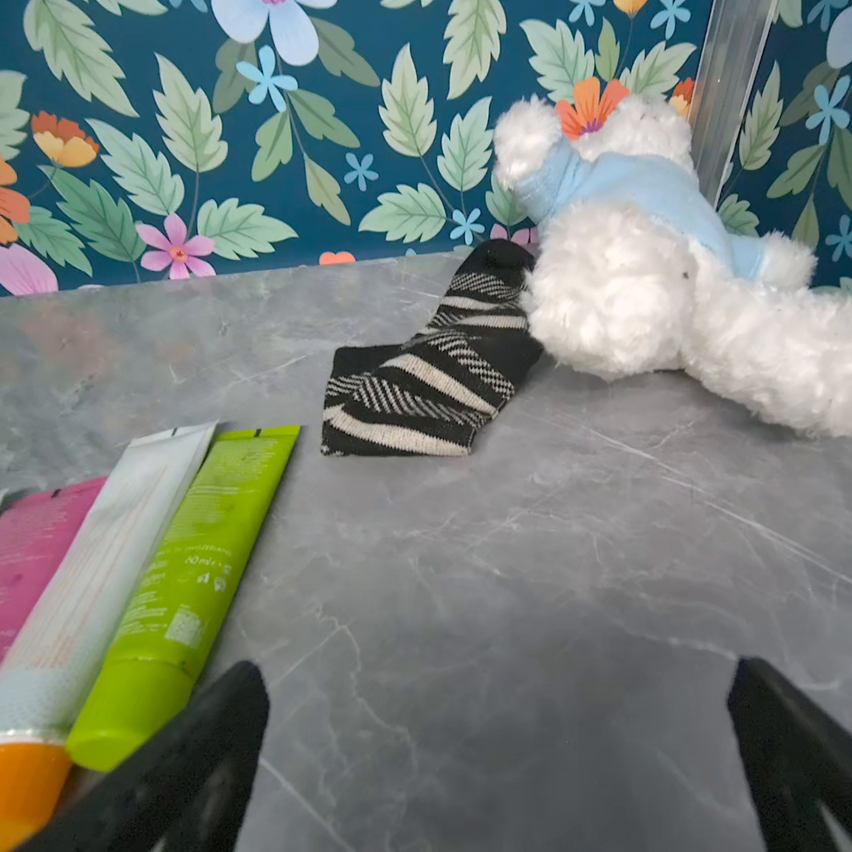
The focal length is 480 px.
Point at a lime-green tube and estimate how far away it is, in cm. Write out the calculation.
Location: (195, 561)
Edge pixels: (144, 576), (227, 613)
Size in pixels = √((227 − 144)² + (613 − 576)²) = 91 px
True size ≈ 3.6 cm
Distance from the camera = focal length × true size ÷ size in pixels = 480 × 3.6 ÷ 91 = 19.0 cm
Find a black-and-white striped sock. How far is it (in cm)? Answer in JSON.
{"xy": [431, 384], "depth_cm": 27.2}
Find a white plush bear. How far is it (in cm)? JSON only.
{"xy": [667, 295], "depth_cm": 19.9}
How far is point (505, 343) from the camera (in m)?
0.287
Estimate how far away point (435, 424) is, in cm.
25.3
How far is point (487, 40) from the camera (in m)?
0.365
